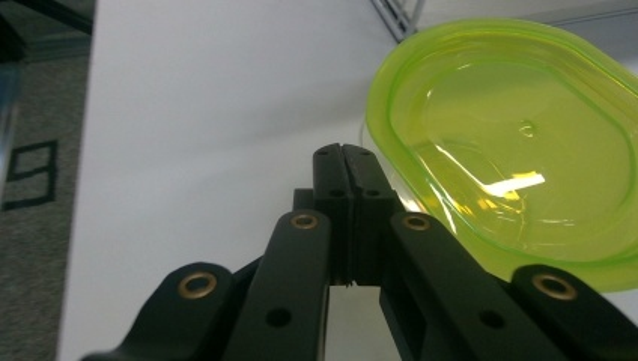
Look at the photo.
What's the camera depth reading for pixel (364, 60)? 0.201 metres
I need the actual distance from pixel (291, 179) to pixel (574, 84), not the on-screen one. 0.166 metres
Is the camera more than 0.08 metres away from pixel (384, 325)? yep
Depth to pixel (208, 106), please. 0.180 metres
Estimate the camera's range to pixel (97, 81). 0.185 metres
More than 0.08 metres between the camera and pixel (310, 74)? yep
